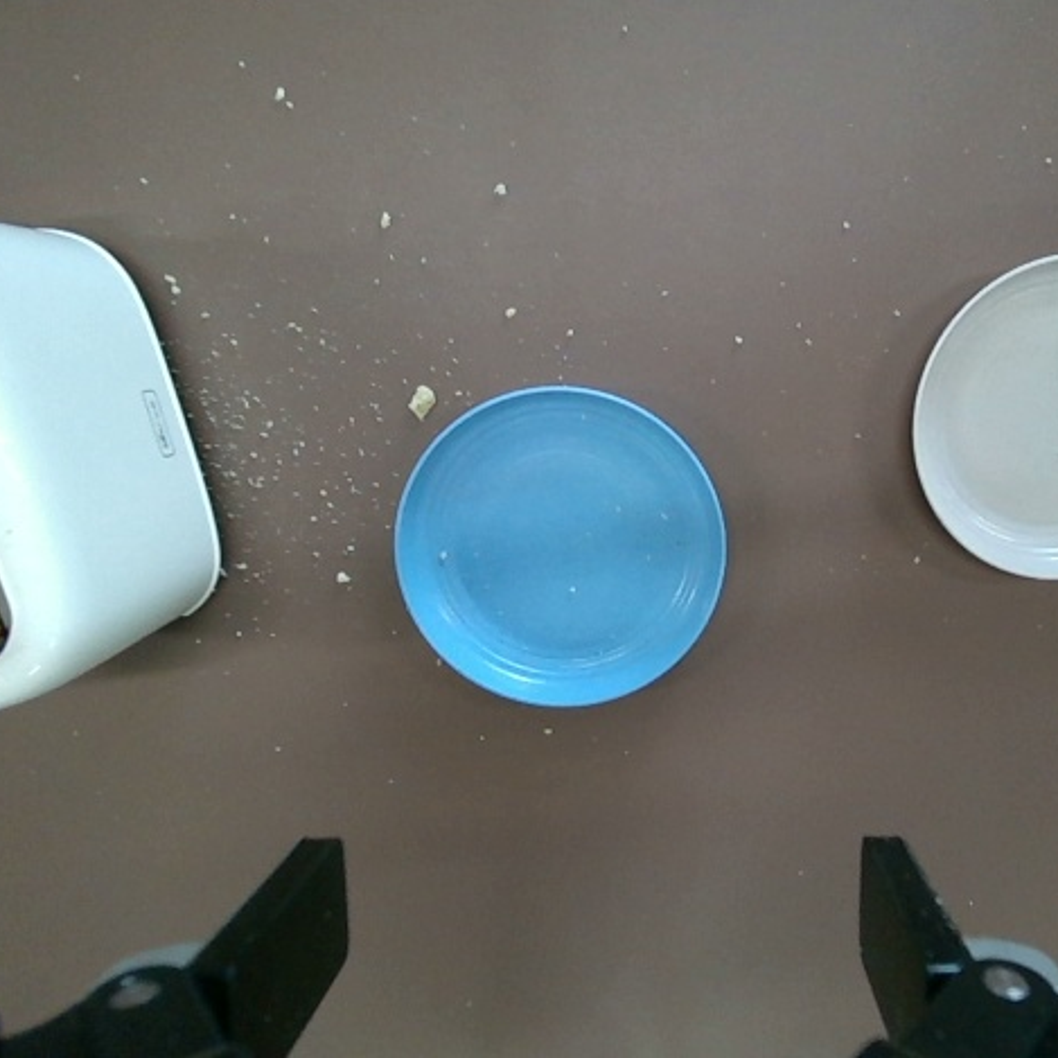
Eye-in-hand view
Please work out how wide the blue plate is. 19.8 centimeters wide.
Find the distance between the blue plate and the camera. Depth: 54.1 centimeters.
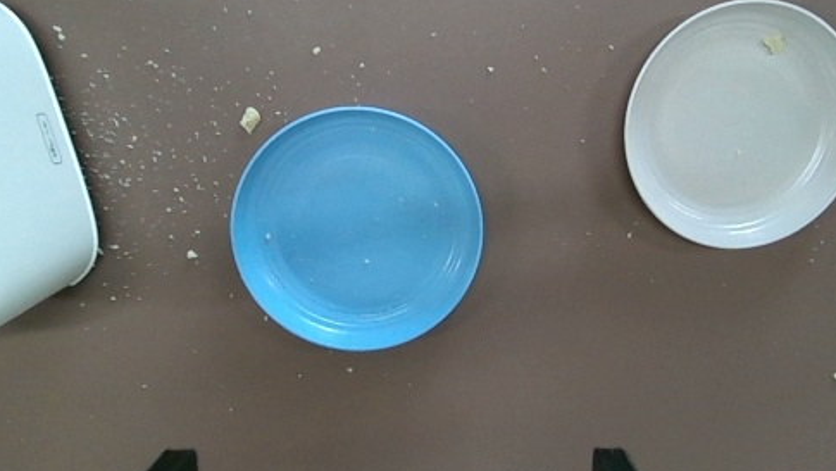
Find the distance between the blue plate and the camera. Depth: 54.2 centimeters.
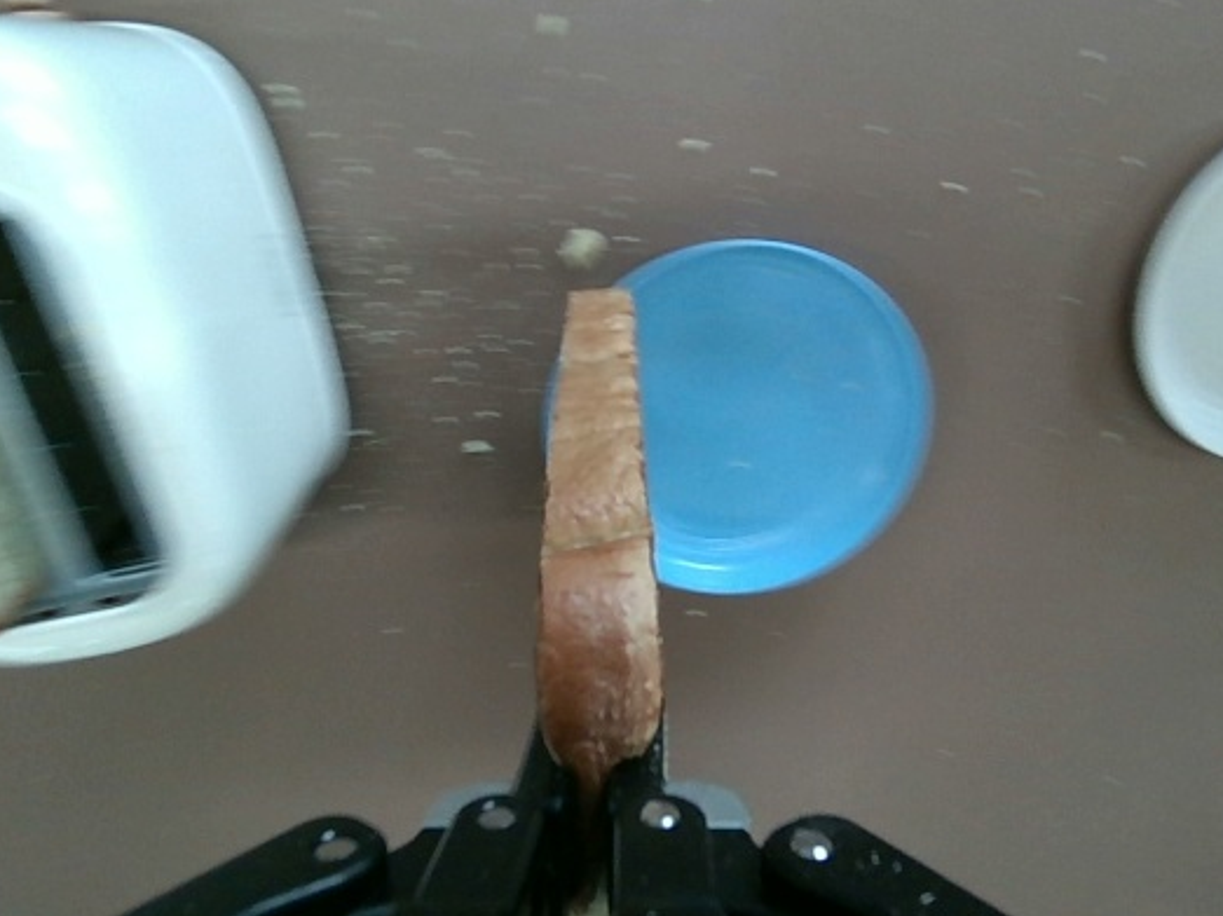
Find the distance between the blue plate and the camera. Depth: 48.6 centimeters.
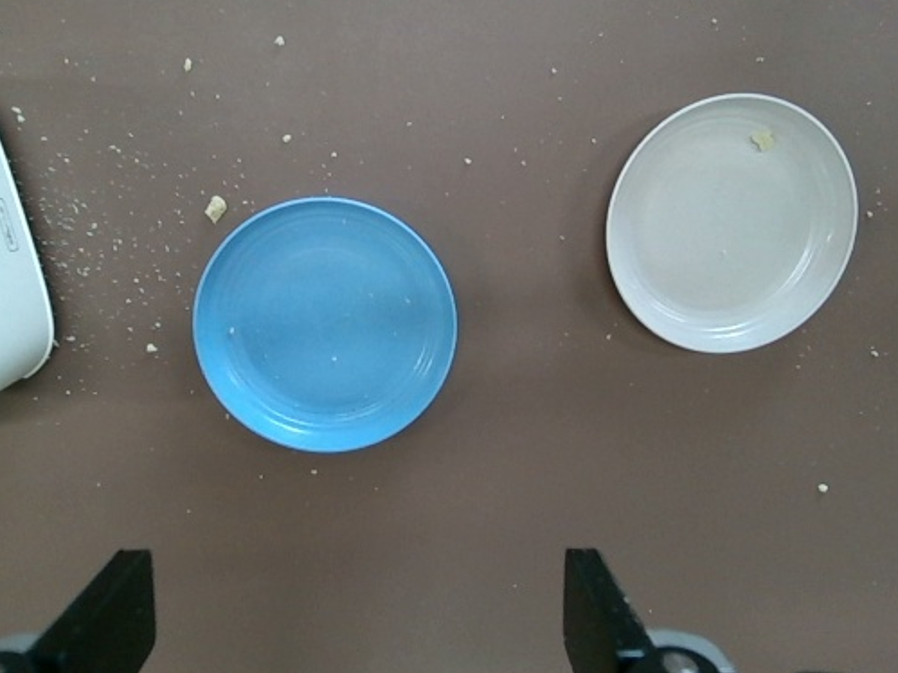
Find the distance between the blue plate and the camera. Depth: 54.2 centimeters.
